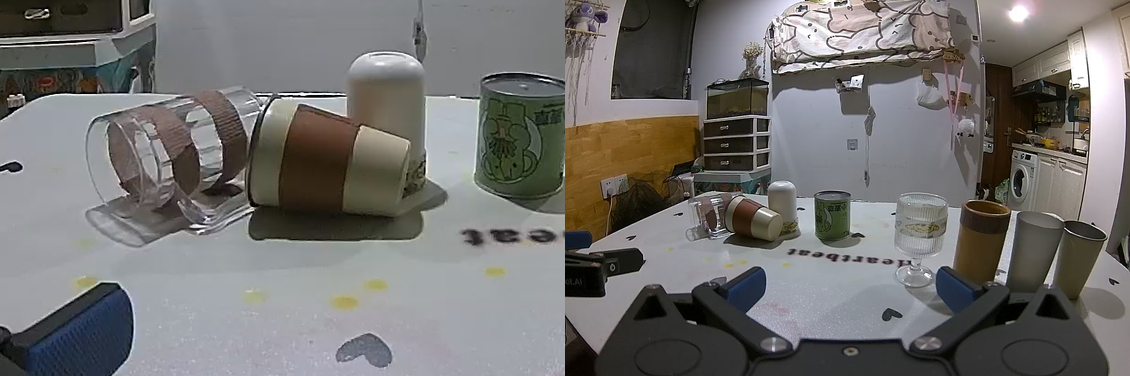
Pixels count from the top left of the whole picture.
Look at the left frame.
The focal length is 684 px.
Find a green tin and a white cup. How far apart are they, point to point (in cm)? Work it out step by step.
Green tin: pixel (525, 137), depth ≈ 49.6 cm
White cup: pixel (387, 100), depth ≈ 50.6 cm
Offset in the image plane ≈ 10.6 cm
Depth offset = 50.6 - 49.6 = 1.0 cm
Distance = √(offset in the image plane² + depth offset²) = √(10.6² + 1.0²) = 10.6 cm
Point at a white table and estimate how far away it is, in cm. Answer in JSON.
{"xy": [268, 369], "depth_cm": 31.7}
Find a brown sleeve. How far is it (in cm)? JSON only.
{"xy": [328, 160], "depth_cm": 45.2}
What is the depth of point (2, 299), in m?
0.362
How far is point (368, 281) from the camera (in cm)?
40.1
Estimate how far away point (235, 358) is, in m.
0.325
